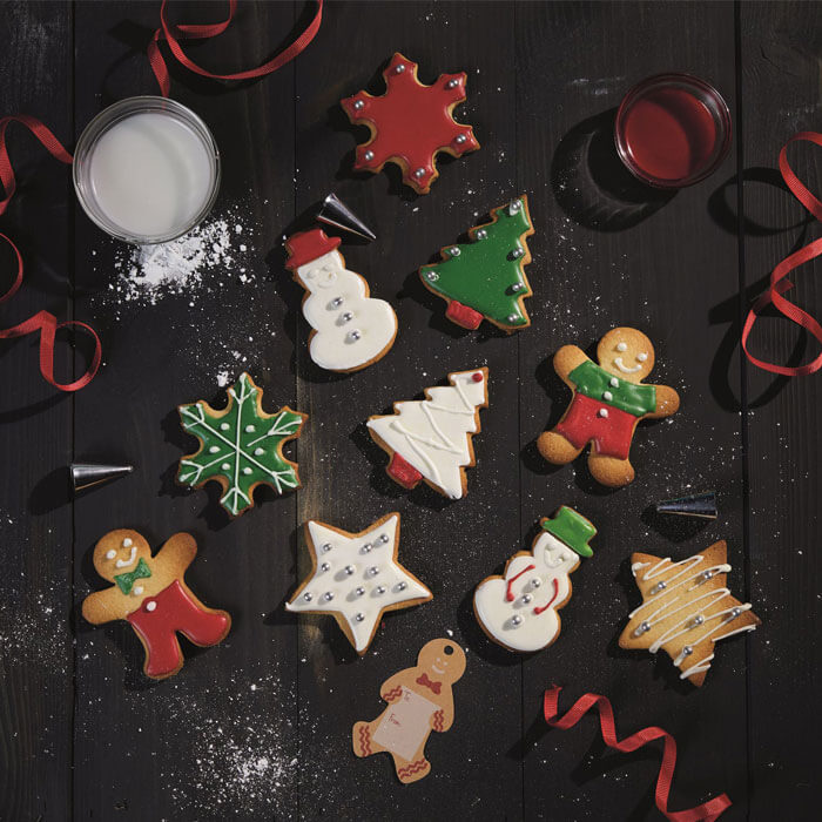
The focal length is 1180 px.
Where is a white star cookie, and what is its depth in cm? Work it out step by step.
Location: (357, 578)
Endpoints: (309, 552), (426, 601)
Size in the image = √((426 - 309)² + (601 - 552)²) = 127 px
Actual size ≈ 6.7 cm
Depth = focal length · actual size / size in the image = 1180 · 6.7 / 127 = 62.3 cm
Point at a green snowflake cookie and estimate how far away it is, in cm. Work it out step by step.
Location: (240, 446)
Endpoints: (220, 500), (261, 389)
Size in the image = √((261 - 220)² + (500 - 389)²) = 118 px
Actual size ≈ 6.3 cm
Depth = focal length · actual size / size in the image = 1180 · 6.3 / 118 = 63.0 cm
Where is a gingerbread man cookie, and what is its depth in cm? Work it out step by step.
Location: (606, 404)
Endpoints: (591, 473), (633, 329)
Size in the image = √((633 - 591)² + (473 - 329)²) = 150 px
Actual size ≈ 7.8 cm
Depth = focal length · actual size / size in the image = 1180 · 7.8 / 150 = 61.4 cm
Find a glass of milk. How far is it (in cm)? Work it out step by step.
Location: (147, 169)
Endpoints: (137, 243), (155, 96)
Size in the image = √((155 - 137)² + (243 - 96)²) = 148 px
Actual size ≈ 7.7 cm
Depth = focal length · actual size / size in the image = 1180 · 7.7 / 148 = 61.4 cm
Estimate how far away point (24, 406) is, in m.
0.64
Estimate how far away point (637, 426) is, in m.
0.62
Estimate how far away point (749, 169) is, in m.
0.63
